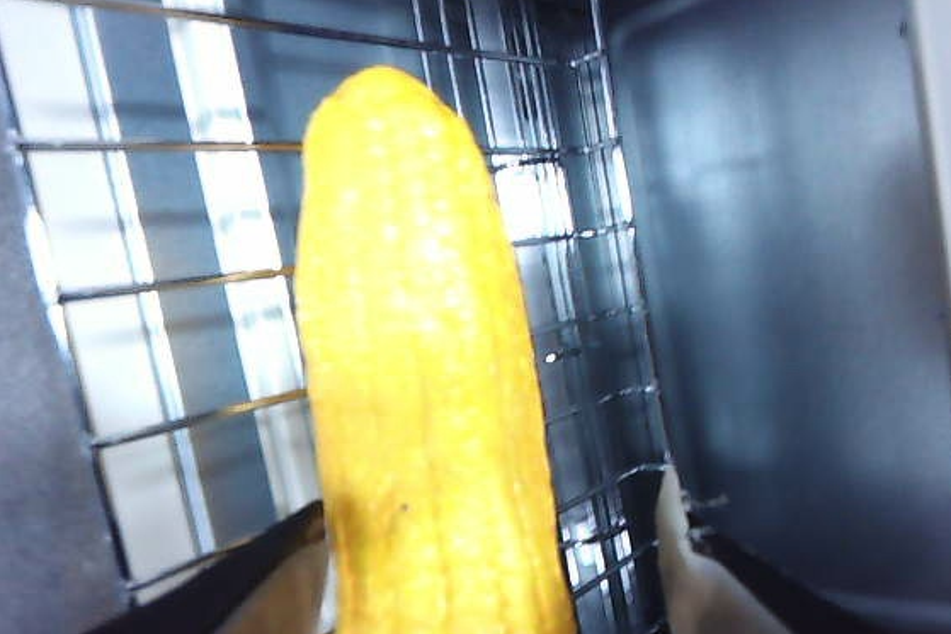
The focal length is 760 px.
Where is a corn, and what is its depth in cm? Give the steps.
Position in the image: (427, 446)
Endpoints: (315, 436), (541, 408)
Apparent size = √((541 - 315)² + (436 - 408)²) = 228 px
Actual size ≈ 4.0 cm
Distance from the camera = focal length × actual size / apparent size = 760 × 4.0 / 228 = 13.3 cm
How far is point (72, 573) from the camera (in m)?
0.180
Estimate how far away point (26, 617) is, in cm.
17.3
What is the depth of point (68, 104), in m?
0.176
